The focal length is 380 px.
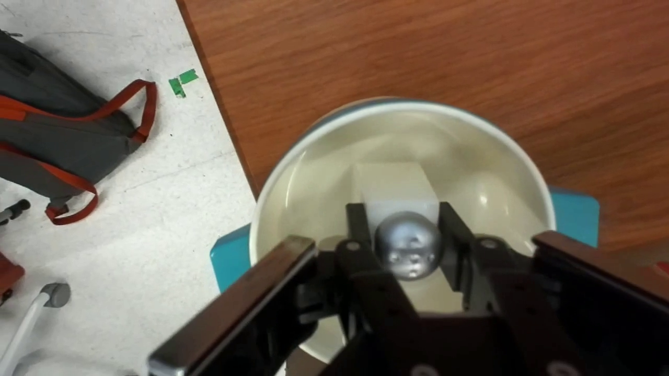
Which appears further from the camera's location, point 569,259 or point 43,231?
point 43,231

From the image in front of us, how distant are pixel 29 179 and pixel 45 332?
0.548 m

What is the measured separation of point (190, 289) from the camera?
110.8 centimetres

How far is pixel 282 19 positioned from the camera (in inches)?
7.67

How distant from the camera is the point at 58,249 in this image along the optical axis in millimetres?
1063

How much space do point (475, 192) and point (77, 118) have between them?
0.890 metres

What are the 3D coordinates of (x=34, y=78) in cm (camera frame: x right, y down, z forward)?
(-57.7, -21.4, 73.6)

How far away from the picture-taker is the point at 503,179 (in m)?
0.165

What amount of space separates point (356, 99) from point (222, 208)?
87.7 centimetres

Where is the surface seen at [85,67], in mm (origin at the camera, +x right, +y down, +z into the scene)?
(-584, -285, 898)

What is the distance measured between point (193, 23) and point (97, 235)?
105.2 cm

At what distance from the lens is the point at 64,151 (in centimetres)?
85.6

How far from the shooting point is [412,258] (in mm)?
141

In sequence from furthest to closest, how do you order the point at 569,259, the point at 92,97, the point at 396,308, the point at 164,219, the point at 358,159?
the point at 164,219
the point at 92,97
the point at 358,159
the point at 569,259
the point at 396,308

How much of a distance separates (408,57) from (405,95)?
1.9 cm

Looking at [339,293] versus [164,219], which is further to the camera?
[164,219]

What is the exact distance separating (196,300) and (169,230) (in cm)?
23.1

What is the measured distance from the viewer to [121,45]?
2.899 ft

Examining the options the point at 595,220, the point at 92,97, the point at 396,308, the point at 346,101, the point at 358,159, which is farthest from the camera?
the point at 92,97

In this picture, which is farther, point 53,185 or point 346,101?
point 53,185

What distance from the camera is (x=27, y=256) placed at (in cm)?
107.1

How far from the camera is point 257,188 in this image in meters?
0.224

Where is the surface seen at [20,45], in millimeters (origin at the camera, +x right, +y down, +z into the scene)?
(-618, -284, 754)
